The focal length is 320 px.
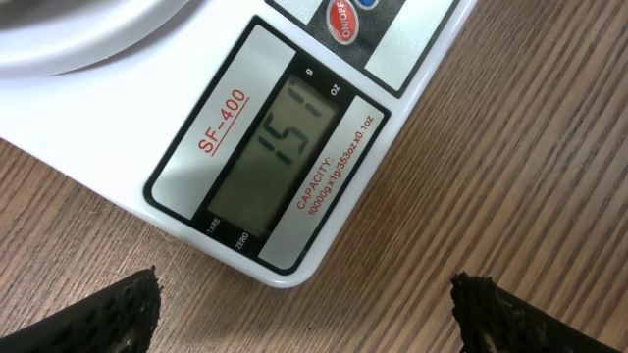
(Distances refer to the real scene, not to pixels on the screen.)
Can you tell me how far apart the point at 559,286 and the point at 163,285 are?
16.5cm

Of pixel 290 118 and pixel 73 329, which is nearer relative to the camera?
pixel 73 329

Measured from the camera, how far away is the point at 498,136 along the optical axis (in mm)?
133

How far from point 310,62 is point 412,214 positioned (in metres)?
0.072

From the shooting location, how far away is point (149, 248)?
0.393 ft

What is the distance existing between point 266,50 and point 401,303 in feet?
0.358

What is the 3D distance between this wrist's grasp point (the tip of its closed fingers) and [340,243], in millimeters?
34

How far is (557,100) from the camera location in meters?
0.135

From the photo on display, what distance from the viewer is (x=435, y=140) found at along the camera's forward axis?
0.130 metres

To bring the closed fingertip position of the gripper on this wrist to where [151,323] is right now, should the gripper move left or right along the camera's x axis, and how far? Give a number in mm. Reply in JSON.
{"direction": "left", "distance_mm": 46}

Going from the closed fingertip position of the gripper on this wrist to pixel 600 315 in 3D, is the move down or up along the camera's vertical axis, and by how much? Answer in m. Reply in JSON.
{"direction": "down", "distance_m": 0.027}

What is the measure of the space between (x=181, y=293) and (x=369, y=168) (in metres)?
0.086

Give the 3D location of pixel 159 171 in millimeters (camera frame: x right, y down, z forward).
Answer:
(-48, -2, 98)

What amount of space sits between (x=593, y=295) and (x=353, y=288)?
10.7 cm

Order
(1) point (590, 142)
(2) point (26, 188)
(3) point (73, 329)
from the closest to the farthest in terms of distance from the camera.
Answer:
1. (3) point (73, 329)
2. (2) point (26, 188)
3. (1) point (590, 142)

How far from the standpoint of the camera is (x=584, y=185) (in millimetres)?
137

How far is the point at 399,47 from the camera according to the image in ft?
0.360

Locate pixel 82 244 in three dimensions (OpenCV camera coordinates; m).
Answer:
(-0.087, 0.025, 0.117)

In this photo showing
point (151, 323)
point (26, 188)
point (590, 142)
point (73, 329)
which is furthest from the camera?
point (590, 142)

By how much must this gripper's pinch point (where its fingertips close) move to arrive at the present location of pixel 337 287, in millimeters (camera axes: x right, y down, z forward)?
(10, 10, 32)

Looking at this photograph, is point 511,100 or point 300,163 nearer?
point 300,163

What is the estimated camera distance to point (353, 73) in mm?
107

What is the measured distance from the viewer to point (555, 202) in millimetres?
136

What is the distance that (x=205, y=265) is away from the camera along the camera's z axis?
0.401 feet

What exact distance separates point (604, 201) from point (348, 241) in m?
0.115

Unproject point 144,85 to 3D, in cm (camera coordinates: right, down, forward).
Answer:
(-5.2, -2.8, 9.6)

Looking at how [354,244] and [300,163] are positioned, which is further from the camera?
[354,244]
